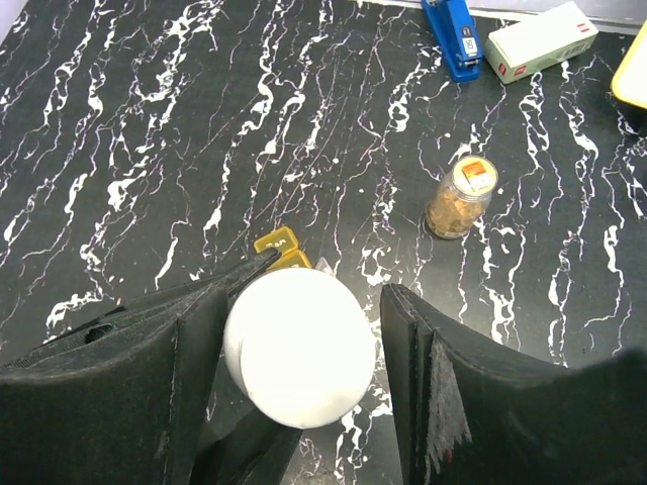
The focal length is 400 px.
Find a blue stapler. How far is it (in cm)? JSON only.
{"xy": [452, 35], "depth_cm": 47.9}
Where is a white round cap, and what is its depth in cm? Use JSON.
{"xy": [298, 349], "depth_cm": 11.1}
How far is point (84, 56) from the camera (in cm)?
53.8
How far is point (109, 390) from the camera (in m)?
0.065
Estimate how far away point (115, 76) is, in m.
0.523
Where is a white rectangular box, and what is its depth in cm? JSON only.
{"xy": [536, 40], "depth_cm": 46.3}
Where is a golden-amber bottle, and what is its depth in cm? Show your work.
Location: (460, 197)
Edge pixels: (440, 184), (484, 211)
Size in pixels = sqrt((484 - 440)^2 + (211 - 184)^2) = 52 px
Physical size ≈ 4.9 cm
Distance = focal length * physical size / size in pixels = 400 * 4.9 / 52 = 37.7 cm
